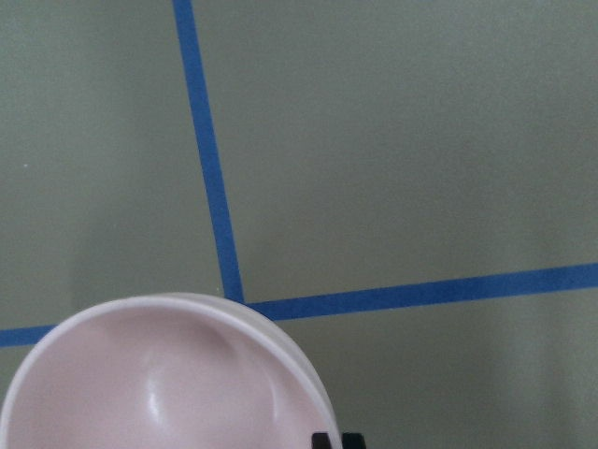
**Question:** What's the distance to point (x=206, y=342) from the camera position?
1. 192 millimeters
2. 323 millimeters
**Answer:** 1.

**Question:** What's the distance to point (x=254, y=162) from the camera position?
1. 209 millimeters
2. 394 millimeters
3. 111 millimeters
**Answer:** 1.

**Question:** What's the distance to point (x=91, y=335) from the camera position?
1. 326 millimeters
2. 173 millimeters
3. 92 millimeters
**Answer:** 2.

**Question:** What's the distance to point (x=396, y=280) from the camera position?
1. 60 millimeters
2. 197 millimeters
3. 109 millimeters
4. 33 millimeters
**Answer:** 2.

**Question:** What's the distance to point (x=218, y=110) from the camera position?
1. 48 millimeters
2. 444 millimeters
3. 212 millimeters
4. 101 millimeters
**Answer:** 3.

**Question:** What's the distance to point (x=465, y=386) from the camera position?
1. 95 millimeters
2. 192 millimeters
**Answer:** 2.

